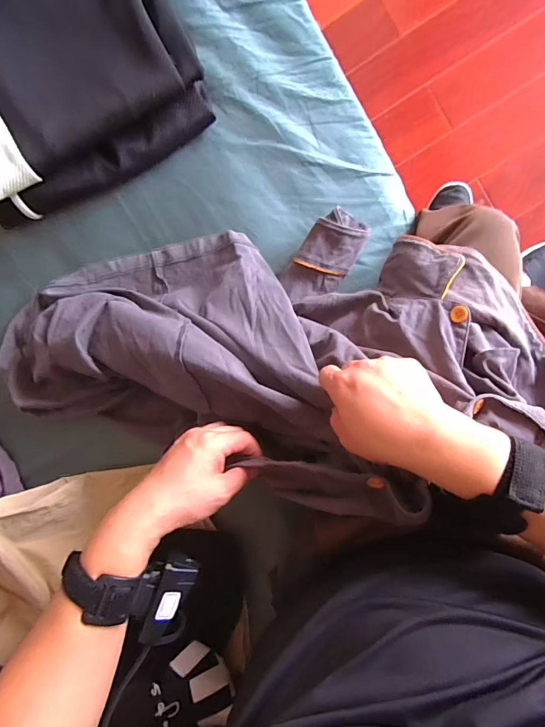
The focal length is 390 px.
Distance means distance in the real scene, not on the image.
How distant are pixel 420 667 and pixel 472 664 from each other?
0.030 m

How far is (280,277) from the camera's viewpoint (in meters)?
0.481

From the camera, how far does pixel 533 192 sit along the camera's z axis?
86.1 cm

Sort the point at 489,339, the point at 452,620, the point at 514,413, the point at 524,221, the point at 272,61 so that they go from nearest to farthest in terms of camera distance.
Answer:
the point at 452,620 → the point at 514,413 → the point at 489,339 → the point at 272,61 → the point at 524,221

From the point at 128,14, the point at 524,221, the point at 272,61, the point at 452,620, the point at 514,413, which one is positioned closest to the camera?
the point at 452,620

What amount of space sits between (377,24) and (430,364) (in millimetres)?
969

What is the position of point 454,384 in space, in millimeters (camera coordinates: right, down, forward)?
(161, 21, 325)

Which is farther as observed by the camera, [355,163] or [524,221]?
[524,221]

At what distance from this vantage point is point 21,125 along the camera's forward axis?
483 millimetres

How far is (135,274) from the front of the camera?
0.527 meters

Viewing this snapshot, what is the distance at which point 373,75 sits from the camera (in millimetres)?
945

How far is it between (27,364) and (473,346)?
1.711ft

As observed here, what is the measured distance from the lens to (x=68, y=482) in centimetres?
52.3

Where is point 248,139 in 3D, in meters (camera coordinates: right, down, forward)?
(-0.021, -0.264, 0.517)

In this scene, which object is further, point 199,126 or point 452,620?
point 199,126

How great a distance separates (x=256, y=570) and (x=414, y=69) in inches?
42.75

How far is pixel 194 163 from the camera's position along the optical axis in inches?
20.62

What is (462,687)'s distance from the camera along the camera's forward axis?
189mm

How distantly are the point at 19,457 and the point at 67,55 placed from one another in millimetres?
467

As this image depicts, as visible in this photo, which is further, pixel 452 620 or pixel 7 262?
pixel 7 262

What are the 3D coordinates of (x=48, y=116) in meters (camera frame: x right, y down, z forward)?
(-0.226, -0.251, 0.477)

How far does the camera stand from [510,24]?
0.876m

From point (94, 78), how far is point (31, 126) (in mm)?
84
